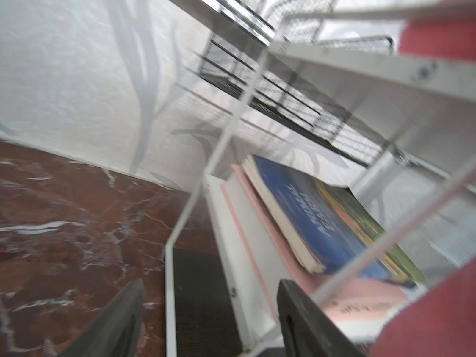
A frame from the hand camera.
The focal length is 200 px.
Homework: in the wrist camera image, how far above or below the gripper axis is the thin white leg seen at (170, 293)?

down: 19.8 centimetres

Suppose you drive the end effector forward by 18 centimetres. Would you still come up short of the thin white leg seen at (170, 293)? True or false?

false

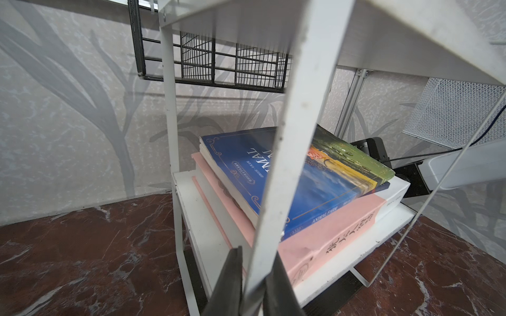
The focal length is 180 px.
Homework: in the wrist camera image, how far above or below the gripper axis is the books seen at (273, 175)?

up: 6.1 centimetres

